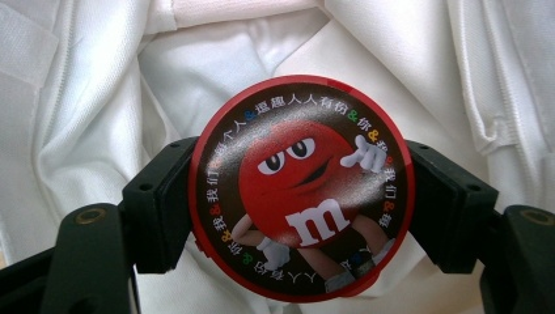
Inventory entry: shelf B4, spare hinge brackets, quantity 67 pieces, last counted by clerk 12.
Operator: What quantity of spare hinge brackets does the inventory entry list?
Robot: The entry lists 67 pieces.
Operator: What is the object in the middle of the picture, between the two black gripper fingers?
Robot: It is a round tin with a red rim and a red cartoon candy character on its lid.
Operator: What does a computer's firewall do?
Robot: A firewall monitors network traffic and blocks connections that its rules do not allow.
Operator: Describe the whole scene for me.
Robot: A black two-fingered gripper is positioned around a round object decorated with a smiling red cartoon character and a ring of Chinese text. Behind it is white fabric with folds and stitched seams.
Operator: What's the distance from my viewpoint to the spot at pixel (x=265, y=162)? Answer in cm. Reply in plain English.
Robot: By my estimate, the spot at pixel (x=265, y=162) is 7.2 cm from the camera.
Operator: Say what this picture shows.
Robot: A gripper's two black fingers are on either side of a round, red-rimmed candy tin in front of white cloth.
